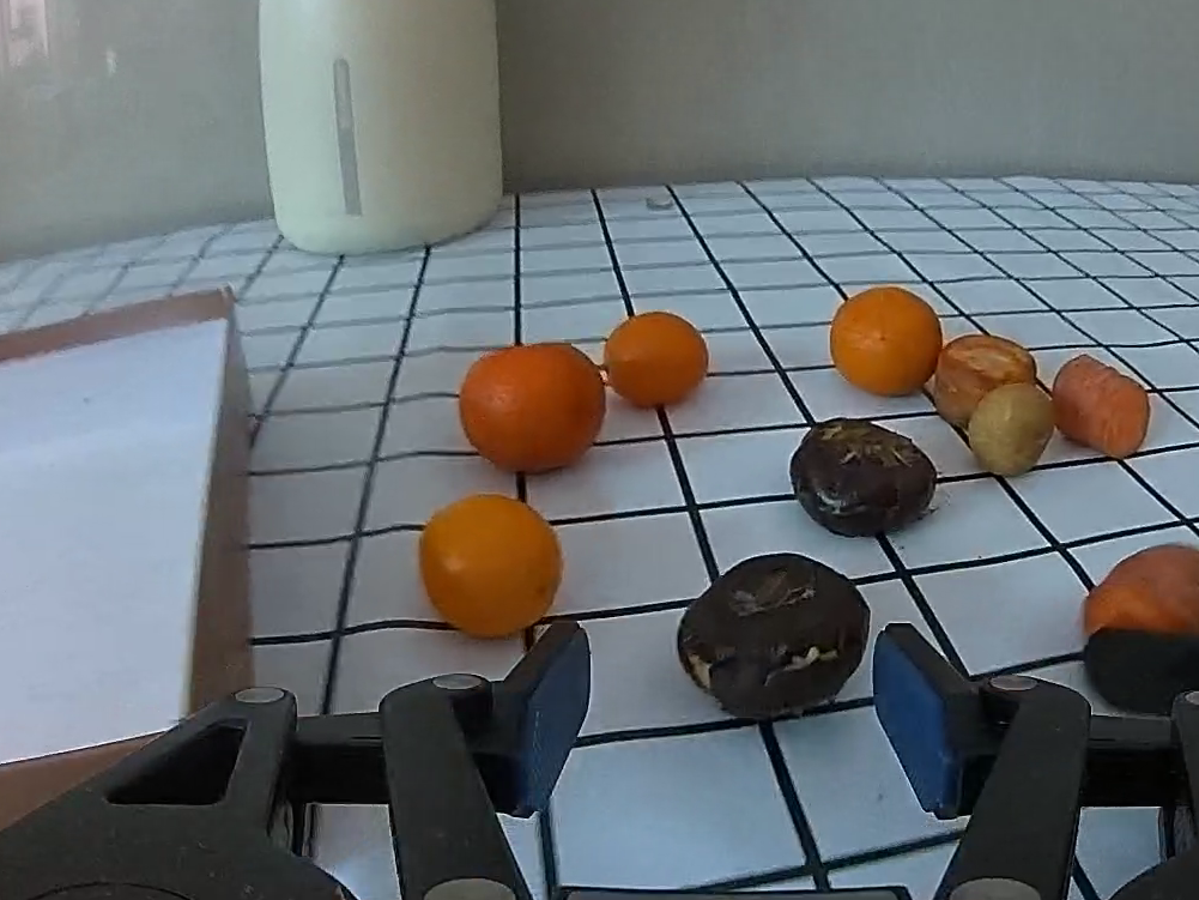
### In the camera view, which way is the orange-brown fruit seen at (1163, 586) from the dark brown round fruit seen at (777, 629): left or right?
Right

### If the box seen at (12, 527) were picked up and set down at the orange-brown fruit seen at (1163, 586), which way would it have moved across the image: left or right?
Right

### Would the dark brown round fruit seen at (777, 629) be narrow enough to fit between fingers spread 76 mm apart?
Yes

